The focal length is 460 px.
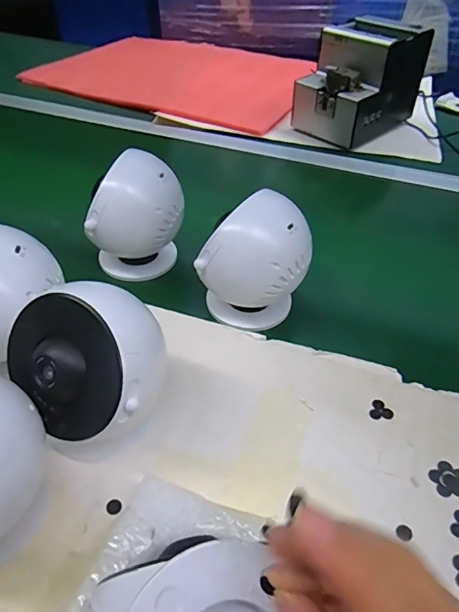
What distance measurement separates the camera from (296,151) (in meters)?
0.737

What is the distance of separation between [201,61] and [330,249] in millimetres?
584

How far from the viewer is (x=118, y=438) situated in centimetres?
35.1

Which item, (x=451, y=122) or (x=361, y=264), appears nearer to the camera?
(x=451, y=122)

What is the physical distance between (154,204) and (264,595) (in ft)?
1.137

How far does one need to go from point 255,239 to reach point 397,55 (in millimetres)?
488

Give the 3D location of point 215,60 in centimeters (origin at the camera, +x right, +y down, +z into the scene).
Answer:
(-3.4, -57.6, 107.1)

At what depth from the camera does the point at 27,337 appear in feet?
1.009

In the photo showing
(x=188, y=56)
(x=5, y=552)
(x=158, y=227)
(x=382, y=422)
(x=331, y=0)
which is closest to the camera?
(x=5, y=552)

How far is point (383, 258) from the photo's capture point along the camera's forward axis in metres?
1.272

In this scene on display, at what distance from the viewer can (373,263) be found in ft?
4.211

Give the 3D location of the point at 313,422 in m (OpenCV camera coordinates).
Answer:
(0.067, 0.094, 0.368)

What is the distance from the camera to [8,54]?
1.035 metres

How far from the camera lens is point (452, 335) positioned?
122.2 cm

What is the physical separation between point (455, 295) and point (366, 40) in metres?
0.757

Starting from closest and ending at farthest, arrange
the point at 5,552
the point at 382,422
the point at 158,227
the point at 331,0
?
1. the point at 5,552
2. the point at 382,422
3. the point at 158,227
4. the point at 331,0

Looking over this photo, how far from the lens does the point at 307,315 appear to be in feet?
4.655

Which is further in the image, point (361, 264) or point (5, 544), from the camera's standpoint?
point (361, 264)

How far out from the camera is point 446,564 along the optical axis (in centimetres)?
29.7

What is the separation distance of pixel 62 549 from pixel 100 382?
0.113m

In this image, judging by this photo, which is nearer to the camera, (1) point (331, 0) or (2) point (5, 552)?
(2) point (5, 552)

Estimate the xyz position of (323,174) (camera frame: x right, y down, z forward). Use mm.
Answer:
(167, -233, 810)

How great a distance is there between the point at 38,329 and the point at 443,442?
0.312 metres
